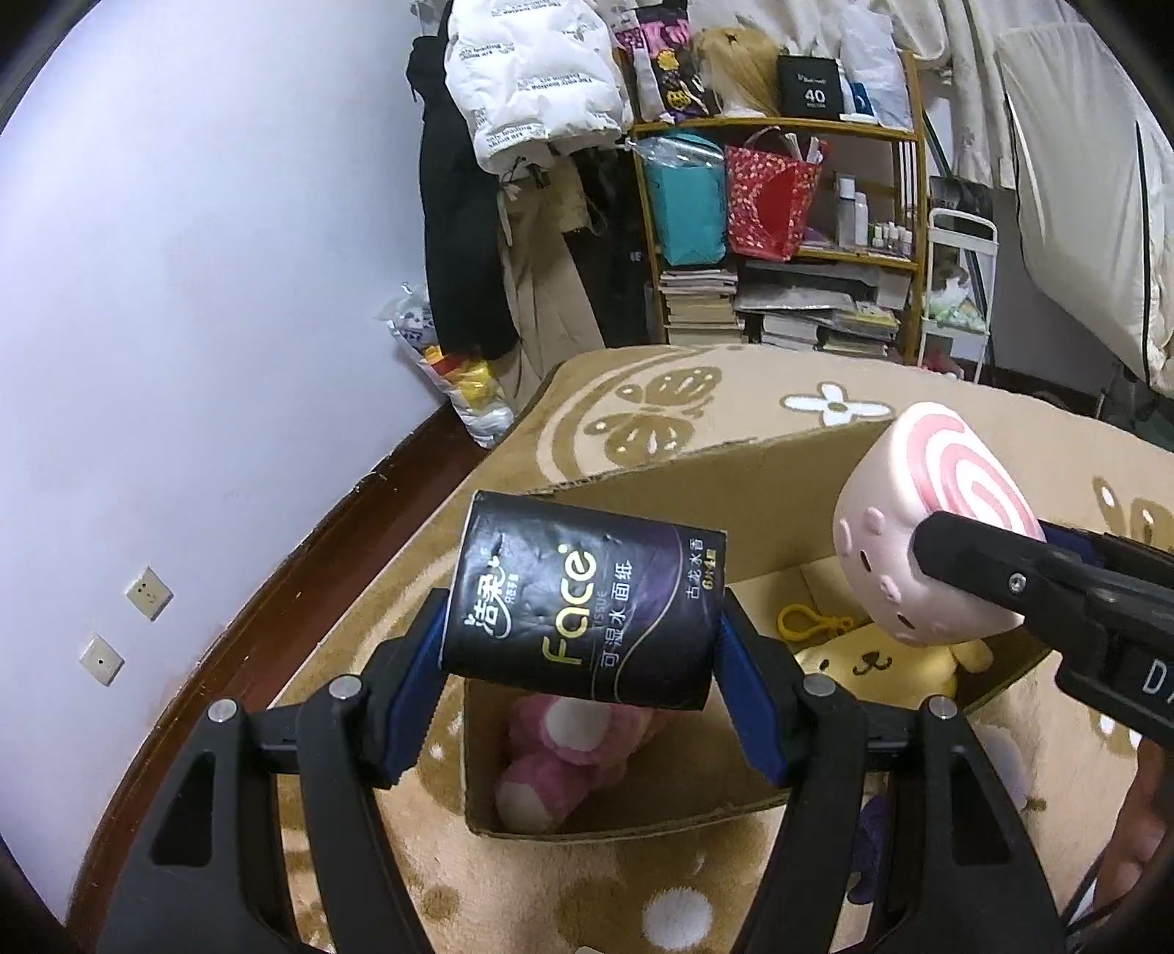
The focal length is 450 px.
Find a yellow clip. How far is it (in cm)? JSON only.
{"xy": [800, 624], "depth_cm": 23.2}
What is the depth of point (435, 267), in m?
0.91
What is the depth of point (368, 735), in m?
0.06
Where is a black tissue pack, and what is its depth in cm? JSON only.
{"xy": [588, 602], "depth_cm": 9.8}
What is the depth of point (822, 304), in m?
0.94
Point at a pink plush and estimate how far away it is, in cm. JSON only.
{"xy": [558, 756], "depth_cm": 13.1}
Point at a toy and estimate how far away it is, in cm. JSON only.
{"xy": [893, 526], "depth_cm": 10.8}
